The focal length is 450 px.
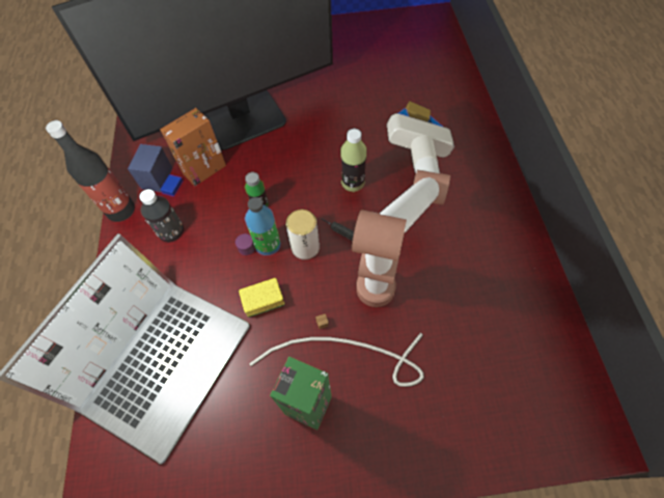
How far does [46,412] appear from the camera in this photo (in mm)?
1759

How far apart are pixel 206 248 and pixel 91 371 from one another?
364 mm

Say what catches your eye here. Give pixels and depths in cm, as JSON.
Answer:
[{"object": "block", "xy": [150, 167], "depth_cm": 111.5}, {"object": "bottle", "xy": [256, 189], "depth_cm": 107.4}]

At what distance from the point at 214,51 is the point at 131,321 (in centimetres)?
66.4

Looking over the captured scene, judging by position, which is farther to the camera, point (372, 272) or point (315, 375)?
point (372, 272)

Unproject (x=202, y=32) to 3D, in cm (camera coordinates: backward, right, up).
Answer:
(-103.3, -29.9, 50.1)

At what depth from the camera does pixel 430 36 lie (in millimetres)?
1455

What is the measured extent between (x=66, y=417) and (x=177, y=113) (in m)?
1.328

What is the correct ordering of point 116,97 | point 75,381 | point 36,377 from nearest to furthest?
point 36,377
point 75,381
point 116,97

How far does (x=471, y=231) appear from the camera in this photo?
109.7 centimetres

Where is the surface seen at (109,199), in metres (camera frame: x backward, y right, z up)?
(-1.067, -0.533, 0.118)

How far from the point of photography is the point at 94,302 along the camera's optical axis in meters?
0.878

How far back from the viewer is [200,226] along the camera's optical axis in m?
1.129

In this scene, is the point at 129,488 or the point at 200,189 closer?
the point at 129,488

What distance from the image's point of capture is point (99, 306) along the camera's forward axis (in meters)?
0.888

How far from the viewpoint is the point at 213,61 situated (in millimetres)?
1104

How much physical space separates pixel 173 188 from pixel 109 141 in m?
1.563

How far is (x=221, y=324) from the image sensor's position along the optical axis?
0.990 metres
